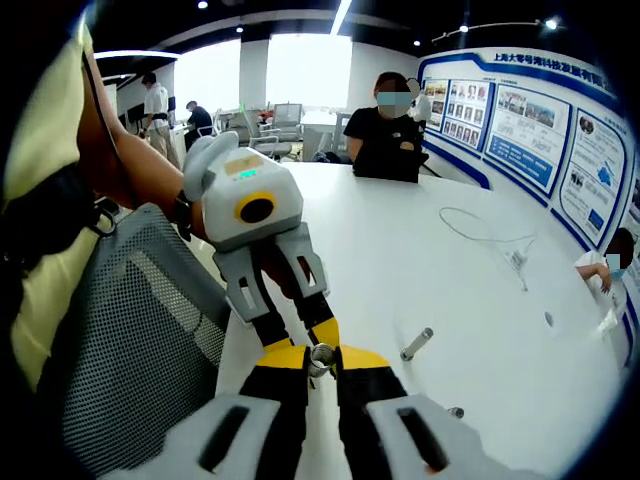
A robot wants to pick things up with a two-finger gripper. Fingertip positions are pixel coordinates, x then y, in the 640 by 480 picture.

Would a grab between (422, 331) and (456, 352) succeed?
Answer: No

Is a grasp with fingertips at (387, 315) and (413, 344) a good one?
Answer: No

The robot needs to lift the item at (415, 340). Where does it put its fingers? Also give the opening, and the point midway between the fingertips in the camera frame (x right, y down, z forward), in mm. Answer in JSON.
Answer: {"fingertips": [[394, 356], [434, 335]], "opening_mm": 59, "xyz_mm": [99, 106, 193]}

